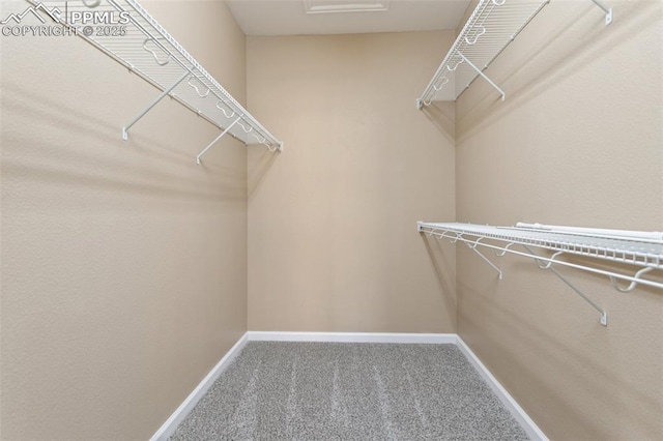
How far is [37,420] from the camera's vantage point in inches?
30.0

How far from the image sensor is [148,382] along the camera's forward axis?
120cm

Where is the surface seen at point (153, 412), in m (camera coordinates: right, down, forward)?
(-0.74, 0.80, 1.24)

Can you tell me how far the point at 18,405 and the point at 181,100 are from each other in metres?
1.26

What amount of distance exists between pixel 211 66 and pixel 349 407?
82.1 inches

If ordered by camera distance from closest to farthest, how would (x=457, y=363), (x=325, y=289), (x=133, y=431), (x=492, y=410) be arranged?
1. (x=133, y=431)
2. (x=492, y=410)
3. (x=457, y=363)
4. (x=325, y=289)

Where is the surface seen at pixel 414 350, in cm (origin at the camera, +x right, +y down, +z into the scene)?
(62, 96, 220)

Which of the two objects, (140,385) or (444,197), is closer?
(140,385)

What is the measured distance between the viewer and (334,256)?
7.79 ft

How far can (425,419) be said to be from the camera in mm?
1446

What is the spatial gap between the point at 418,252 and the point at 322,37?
187cm

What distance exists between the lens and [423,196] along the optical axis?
235 cm

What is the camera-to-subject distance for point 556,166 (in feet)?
3.78

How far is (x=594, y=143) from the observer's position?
0.97m

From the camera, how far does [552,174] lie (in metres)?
1.18

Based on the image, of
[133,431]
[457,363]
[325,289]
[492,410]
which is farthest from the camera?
[325,289]

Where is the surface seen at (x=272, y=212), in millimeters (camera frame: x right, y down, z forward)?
(-476, -63, 2412)

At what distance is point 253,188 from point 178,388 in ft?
4.81

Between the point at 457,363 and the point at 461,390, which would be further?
the point at 457,363

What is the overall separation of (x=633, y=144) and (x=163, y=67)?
1.61m

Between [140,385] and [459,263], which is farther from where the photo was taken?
[459,263]

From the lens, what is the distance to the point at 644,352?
809mm

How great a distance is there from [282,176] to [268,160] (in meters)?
0.17
